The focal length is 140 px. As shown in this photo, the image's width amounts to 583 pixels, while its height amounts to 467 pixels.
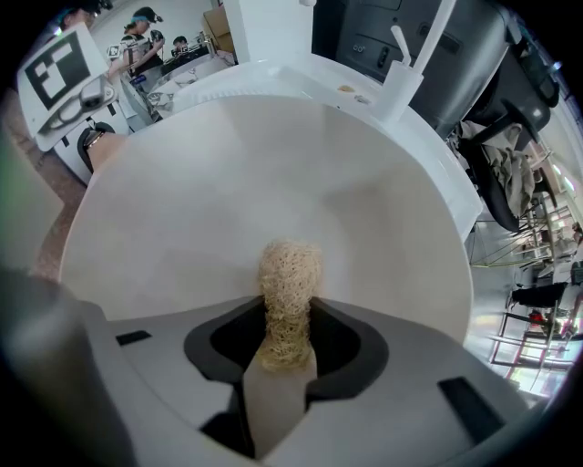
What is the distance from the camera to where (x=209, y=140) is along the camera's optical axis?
0.408 feet

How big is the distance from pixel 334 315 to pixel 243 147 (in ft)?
0.591

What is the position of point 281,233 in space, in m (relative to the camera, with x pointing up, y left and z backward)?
(-0.003, 0.009, -0.148)

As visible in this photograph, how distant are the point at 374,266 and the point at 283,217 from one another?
0.115 meters

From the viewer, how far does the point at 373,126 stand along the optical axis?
0.203 metres

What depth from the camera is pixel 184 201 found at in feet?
0.423

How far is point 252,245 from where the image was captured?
0.464 feet

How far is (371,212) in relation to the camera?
15.9cm

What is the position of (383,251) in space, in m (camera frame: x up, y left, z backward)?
(-0.024, -0.108, -0.140)

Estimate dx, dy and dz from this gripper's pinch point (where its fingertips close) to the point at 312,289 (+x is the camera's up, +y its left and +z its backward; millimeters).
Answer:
(11, -24, 13)

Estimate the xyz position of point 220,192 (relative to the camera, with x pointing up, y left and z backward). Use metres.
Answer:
(0.042, 0.077, -0.142)

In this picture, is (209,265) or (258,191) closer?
(209,265)

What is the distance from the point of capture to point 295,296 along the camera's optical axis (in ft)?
0.286

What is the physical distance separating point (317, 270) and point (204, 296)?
11.3 cm

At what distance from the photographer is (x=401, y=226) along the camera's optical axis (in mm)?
148

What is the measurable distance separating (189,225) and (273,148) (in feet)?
0.421

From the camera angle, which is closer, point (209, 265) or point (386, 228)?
point (209, 265)

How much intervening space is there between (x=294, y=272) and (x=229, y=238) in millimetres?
85

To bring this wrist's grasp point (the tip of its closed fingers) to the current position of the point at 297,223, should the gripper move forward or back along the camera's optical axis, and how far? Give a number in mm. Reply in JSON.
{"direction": "forward", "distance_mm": 46}

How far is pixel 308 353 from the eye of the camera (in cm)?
8.6

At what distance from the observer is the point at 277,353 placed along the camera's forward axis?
8.6cm

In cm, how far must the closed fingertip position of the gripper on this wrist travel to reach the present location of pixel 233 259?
6.2

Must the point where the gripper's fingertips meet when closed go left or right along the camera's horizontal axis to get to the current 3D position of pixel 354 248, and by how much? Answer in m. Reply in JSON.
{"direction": "right", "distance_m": 0.081}
